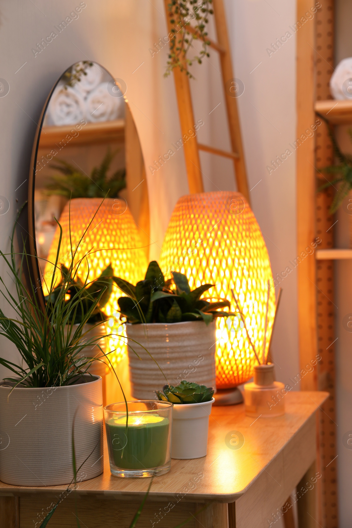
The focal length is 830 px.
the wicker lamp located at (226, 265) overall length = 0.33m.
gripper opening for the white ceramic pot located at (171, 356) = 0.12m.
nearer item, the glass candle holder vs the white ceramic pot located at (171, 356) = The glass candle holder.
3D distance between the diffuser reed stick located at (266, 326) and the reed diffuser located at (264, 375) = 0.09m.
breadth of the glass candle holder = 0.07m.
